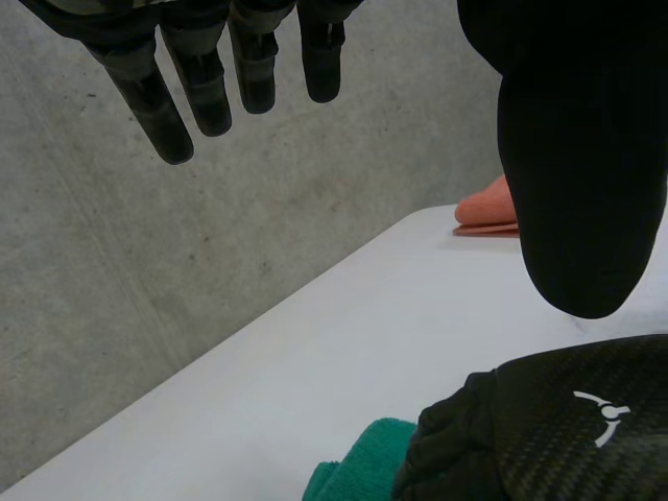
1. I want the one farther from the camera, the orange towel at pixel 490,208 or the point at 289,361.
the orange towel at pixel 490,208
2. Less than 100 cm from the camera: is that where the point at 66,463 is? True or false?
true
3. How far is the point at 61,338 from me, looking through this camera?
~55.6 cm
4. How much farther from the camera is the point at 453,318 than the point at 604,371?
~31.3 cm
